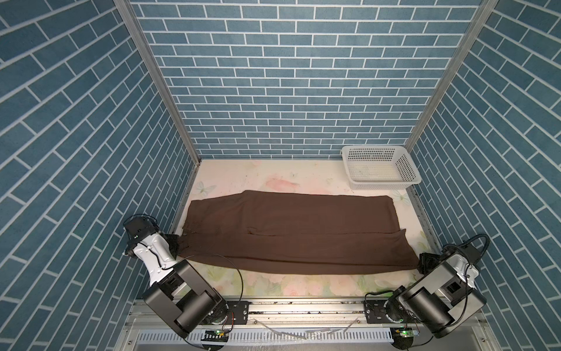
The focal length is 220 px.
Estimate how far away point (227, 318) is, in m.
0.73
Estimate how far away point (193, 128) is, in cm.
110.9
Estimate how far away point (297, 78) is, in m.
0.91
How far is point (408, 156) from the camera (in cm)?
112.6
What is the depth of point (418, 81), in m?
0.93
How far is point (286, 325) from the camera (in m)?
0.73
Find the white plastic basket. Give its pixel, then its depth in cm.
(367, 167), 120.0 cm
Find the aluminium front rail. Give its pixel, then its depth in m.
(134, 313), 0.757 m
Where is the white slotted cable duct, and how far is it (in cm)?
(235, 337), 71.2 cm
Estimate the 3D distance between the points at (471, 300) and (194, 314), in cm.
54.3
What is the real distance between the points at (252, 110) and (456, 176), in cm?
92.5
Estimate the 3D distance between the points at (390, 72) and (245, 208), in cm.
85.8
